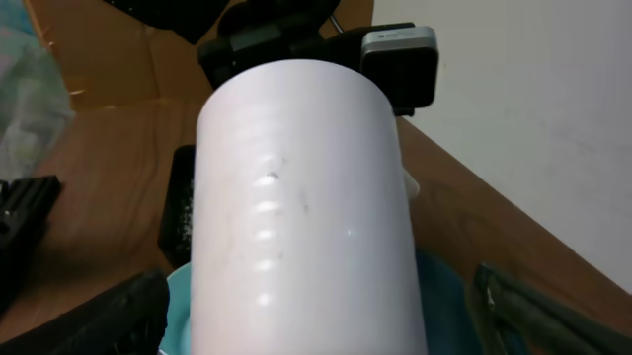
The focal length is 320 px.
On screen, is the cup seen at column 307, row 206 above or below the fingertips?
above

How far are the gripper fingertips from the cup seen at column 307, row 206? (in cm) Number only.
3.3

